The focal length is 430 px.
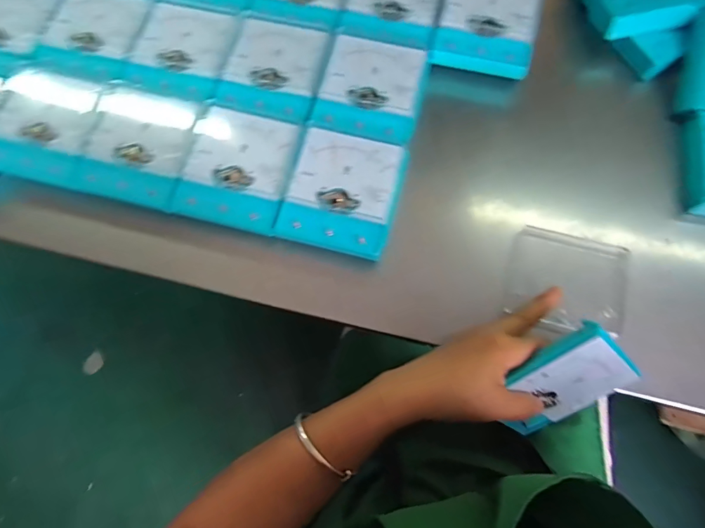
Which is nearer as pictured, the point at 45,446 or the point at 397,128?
the point at 397,128

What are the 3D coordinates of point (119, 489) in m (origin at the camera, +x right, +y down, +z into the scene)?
(-0.586, 0.568, 1.074)

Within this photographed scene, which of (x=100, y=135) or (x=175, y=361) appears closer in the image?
(x=100, y=135)

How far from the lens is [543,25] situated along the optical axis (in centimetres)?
50.7

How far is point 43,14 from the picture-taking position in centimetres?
45.9

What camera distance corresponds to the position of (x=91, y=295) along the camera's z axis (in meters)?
1.069

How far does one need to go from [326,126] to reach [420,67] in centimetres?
11.4

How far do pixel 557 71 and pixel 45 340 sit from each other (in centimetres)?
125.3

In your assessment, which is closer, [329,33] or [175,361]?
[329,33]

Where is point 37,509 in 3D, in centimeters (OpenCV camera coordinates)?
(-77.5, 60.4, 105.0)

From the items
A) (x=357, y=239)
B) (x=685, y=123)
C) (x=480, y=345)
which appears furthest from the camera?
(x=685, y=123)

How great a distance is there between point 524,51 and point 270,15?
0.877ft

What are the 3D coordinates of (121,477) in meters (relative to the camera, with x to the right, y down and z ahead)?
(-0.585, 0.540, 1.079)

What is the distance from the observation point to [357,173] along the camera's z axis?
39.4 centimetres

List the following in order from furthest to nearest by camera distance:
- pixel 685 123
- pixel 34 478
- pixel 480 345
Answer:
pixel 34 478 > pixel 685 123 > pixel 480 345

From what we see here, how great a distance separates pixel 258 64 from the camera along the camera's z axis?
43.5 cm

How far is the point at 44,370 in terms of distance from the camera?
1.090m

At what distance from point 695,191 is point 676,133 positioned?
6.3 centimetres

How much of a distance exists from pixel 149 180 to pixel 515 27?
1.295ft

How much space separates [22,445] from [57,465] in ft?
0.335

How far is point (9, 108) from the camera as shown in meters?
0.427

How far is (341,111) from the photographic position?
0.416m

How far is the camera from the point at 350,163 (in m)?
0.398
